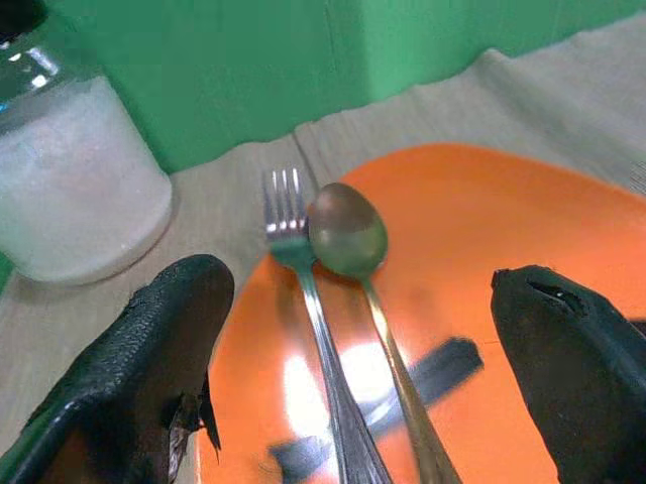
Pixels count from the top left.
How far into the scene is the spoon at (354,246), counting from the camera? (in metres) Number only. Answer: 0.208
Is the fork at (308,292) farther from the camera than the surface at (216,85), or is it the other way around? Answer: surface at (216,85)
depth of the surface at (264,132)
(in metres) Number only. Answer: 0.332
